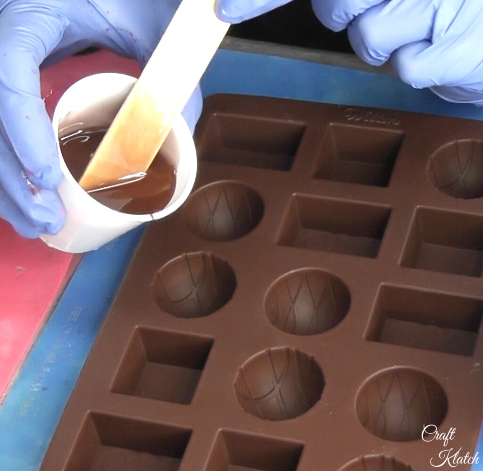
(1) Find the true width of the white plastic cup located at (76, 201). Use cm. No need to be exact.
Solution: 6 cm
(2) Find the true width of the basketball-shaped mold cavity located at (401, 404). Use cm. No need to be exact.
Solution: 3 cm
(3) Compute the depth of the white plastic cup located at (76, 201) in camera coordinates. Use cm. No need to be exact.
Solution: 40 cm
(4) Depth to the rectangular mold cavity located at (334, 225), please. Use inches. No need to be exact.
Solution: 18 in
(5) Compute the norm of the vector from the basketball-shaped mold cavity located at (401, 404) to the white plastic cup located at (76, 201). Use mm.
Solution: 128 mm
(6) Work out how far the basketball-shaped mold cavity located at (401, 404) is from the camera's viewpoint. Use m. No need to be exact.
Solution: 0.41 m
